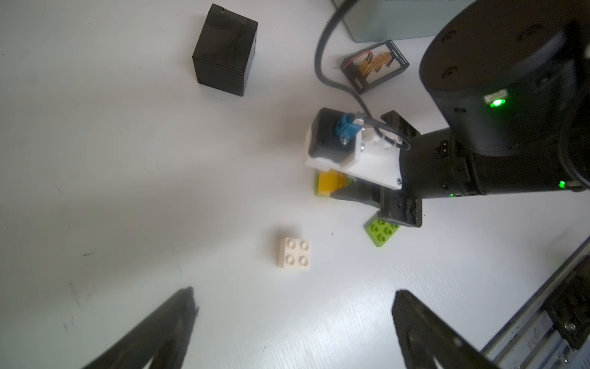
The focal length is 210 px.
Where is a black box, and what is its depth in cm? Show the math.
Position in the image: (226, 44)
Opposite edges: (198, 41), (252, 57)
Size in pixels = √((252 − 198)² + (57 − 41)²) = 56 px
Actual size ≈ 7.3 cm
Distance from the camera = focal length × actual size ÷ size in pixels = 210 × 7.3 ÷ 56 = 27.4 cm
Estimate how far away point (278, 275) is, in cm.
25.8
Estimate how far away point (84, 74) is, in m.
0.270
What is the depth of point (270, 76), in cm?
34.5
